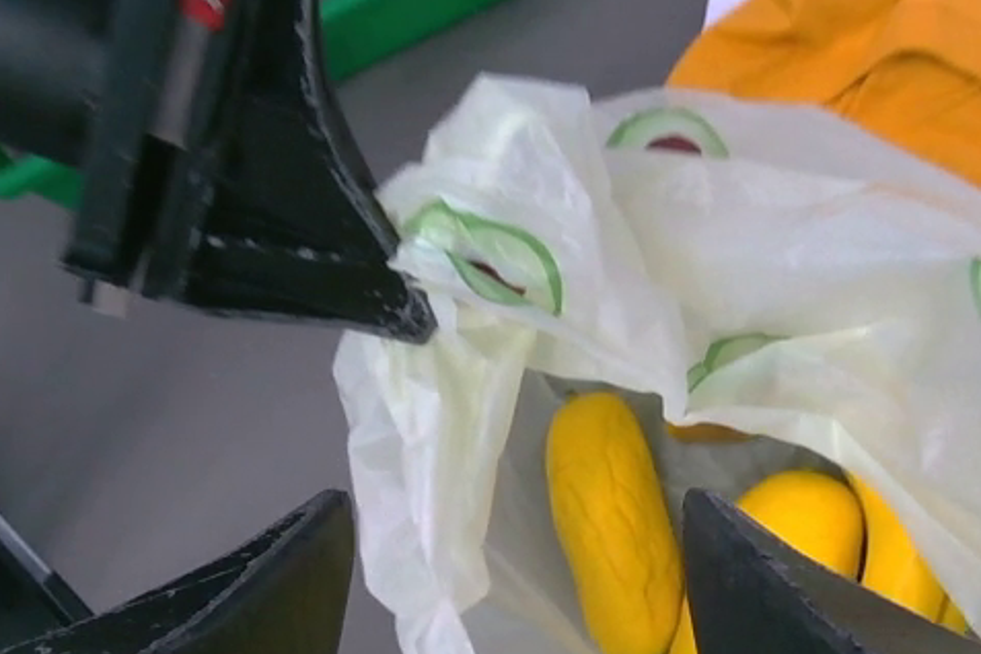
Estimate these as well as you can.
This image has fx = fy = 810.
Q1. If this photo were rotated 180 degrees, would the bag at (x=866, y=352) end up right of centre?
A1. No

Q2. To drag the bag at (x=866, y=352) toward the middle of the image, which side of it do you hold, right or left?
A2. Left

